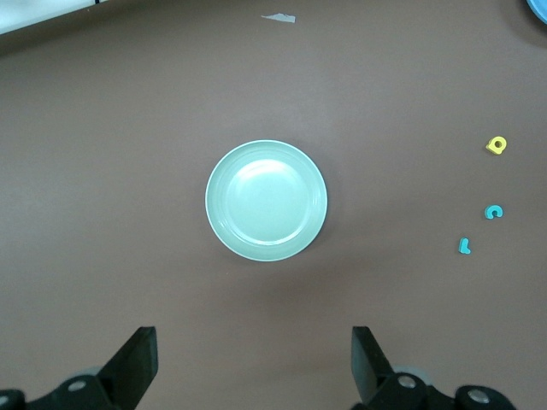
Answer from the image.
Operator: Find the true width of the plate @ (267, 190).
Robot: 196 millimetres
